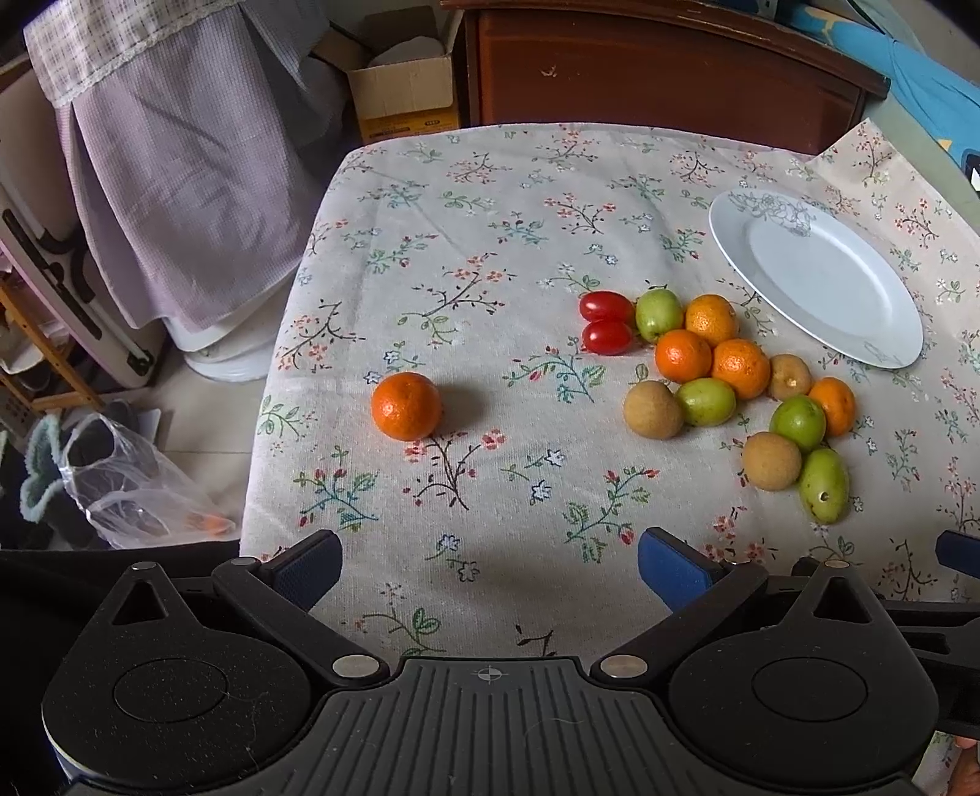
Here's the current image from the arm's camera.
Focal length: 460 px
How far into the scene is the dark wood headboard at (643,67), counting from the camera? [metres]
0.319 m
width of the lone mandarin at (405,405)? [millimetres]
32 mm
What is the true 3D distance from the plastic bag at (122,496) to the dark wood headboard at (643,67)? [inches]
25.6 in
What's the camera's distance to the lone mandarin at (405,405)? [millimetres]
195 mm
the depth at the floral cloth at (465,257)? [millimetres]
286 mm
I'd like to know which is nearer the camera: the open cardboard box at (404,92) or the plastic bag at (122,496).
the plastic bag
